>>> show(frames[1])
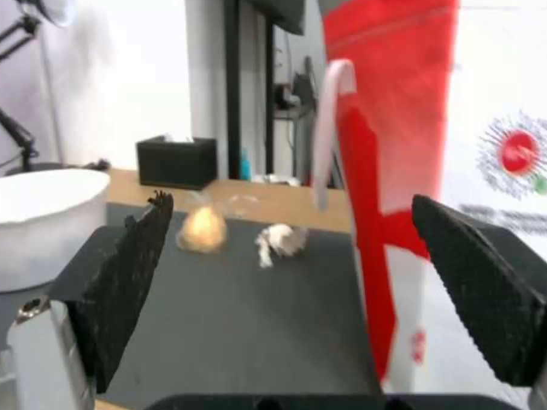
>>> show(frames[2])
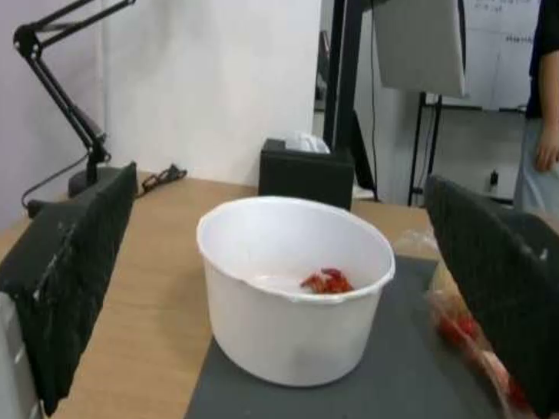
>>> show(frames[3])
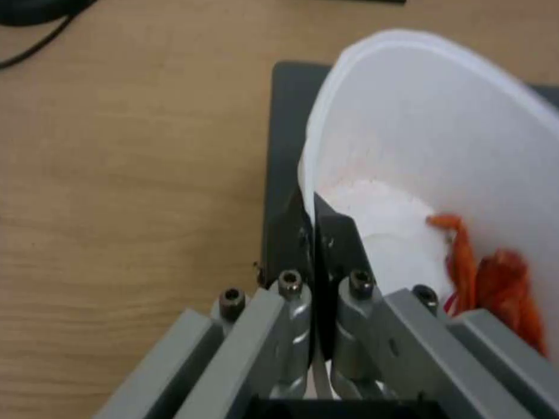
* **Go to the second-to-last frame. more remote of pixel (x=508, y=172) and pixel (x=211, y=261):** Pixel (x=508, y=172).
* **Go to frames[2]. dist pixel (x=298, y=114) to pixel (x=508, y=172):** 98 inches.
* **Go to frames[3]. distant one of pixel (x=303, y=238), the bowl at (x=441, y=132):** The bowl at (x=441, y=132).
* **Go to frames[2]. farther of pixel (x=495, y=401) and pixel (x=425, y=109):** Pixel (x=425, y=109).
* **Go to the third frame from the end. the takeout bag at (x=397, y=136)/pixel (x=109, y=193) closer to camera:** The takeout bag at (x=397, y=136).
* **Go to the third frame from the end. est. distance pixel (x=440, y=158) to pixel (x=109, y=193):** 32 inches.
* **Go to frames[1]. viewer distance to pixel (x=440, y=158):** 8 inches.
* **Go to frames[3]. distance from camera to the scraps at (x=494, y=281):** 8 inches.
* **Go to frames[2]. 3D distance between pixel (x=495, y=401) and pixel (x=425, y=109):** 101 inches.
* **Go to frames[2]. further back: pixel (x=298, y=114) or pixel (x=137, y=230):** Pixel (x=298, y=114).
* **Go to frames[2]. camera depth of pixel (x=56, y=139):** 37 inches.
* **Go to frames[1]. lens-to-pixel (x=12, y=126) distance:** 34 inches.
